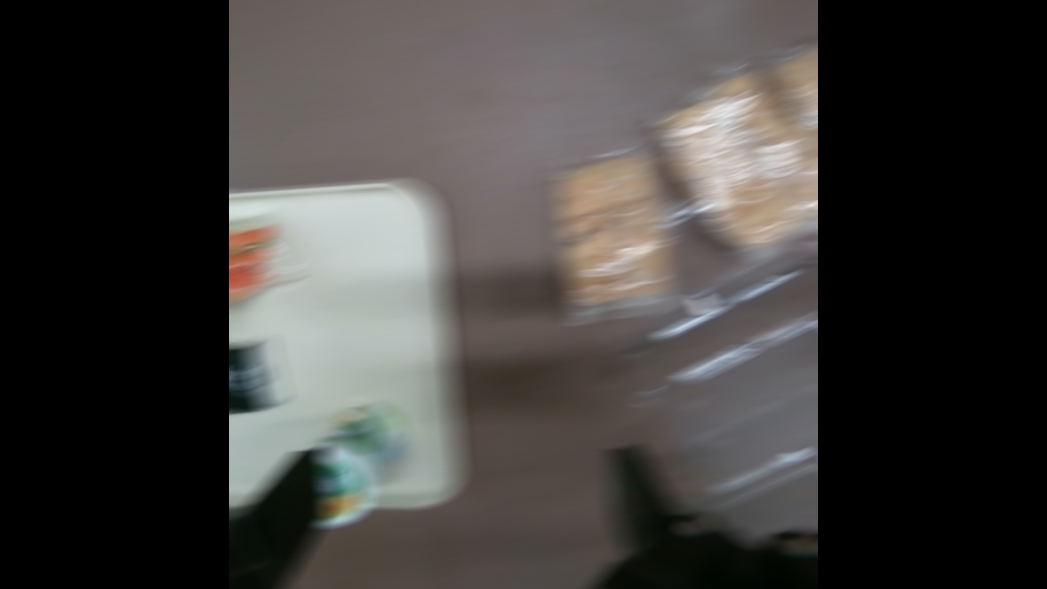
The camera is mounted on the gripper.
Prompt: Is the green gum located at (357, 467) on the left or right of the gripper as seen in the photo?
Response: left

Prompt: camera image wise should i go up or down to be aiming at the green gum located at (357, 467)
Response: down

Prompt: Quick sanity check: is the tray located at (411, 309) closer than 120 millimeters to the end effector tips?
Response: no

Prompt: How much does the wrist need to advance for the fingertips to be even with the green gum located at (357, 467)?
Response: 162 millimeters

